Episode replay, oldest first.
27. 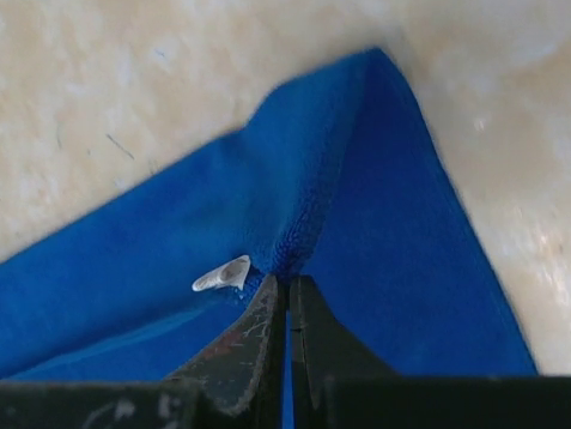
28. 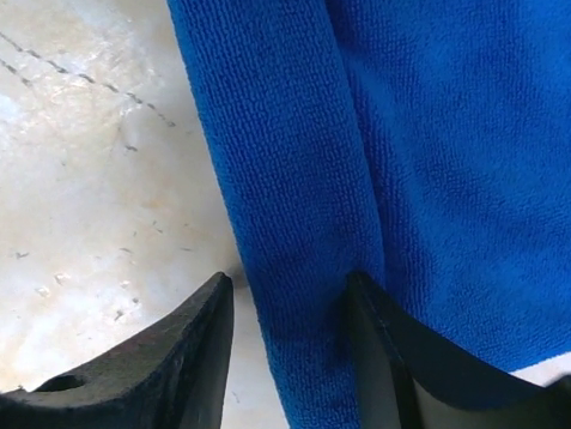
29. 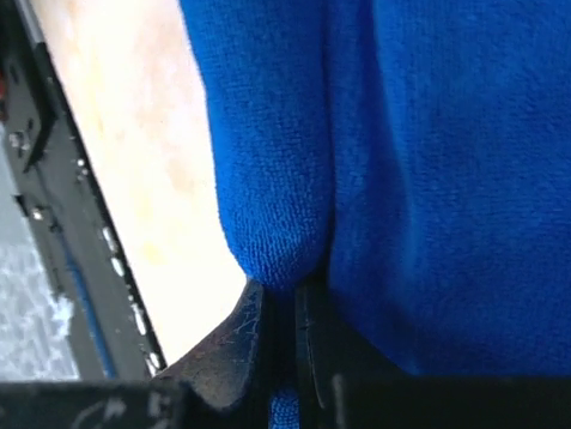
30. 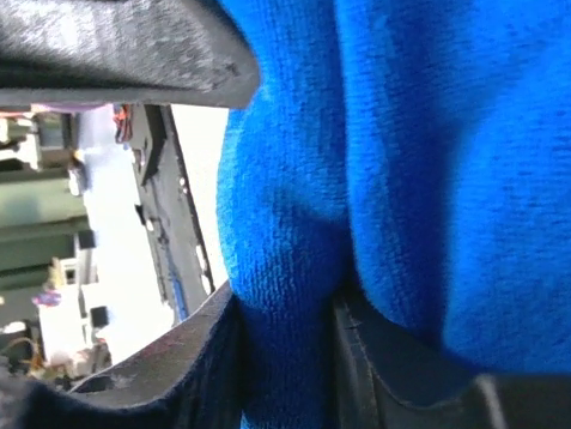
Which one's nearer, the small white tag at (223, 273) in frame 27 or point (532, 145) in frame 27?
Looking at the small white tag at (223, 273) in frame 27 and point (532, 145) in frame 27, the camera sits closer to point (532, 145) in frame 27.
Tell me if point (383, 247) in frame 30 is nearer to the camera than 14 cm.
Yep
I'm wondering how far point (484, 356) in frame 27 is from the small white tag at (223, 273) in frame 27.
Going straight from the small white tag at (223, 273) in frame 27 to point (484, 356) in frame 27 covers 13.6 cm.
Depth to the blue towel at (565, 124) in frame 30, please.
The depth of the blue towel at (565, 124) in frame 30 is 8.2 cm.
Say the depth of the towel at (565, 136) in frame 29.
The towel at (565, 136) in frame 29 is at a depth of 9.4 cm.
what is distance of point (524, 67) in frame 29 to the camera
Judging by eye, point (524, 67) in frame 29 is 9.7 cm from the camera.
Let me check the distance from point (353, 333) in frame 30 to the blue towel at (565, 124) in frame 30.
The distance separating point (353, 333) in frame 30 and the blue towel at (565, 124) in frame 30 is roughly 5.2 cm.
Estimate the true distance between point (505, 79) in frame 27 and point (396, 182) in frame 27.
Between point (505, 79) in frame 27 and point (396, 182) in frame 27, the distance is 6.0 cm.
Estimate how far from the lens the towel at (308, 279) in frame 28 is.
The towel at (308, 279) in frame 28 lies at roughly 13.5 cm from the camera.
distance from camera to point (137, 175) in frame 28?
Point (137, 175) in frame 28 sits 14.0 cm from the camera.
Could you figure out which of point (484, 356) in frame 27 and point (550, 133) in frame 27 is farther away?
Between point (484, 356) in frame 27 and point (550, 133) in frame 27, the more distant from the lens is point (484, 356) in frame 27.
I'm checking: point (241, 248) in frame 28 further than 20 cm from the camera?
Nope
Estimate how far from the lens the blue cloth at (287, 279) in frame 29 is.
The blue cloth at (287, 279) in frame 29 sits 12.7 cm from the camera.
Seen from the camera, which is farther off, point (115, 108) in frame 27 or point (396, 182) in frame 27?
When point (115, 108) in frame 27 and point (396, 182) in frame 27 are compared by camera distance, the farther is point (115, 108) in frame 27.
